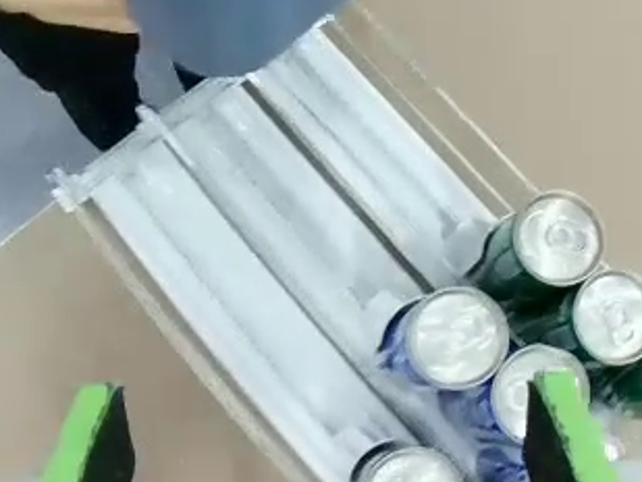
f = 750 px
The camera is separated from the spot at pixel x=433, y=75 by 555 mm.
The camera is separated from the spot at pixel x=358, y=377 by 499 mm.
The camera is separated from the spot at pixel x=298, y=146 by 530 mm.
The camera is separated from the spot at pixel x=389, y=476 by 373 mm.
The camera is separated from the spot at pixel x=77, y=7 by 268 mm.
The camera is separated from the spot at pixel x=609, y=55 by 568 mm.
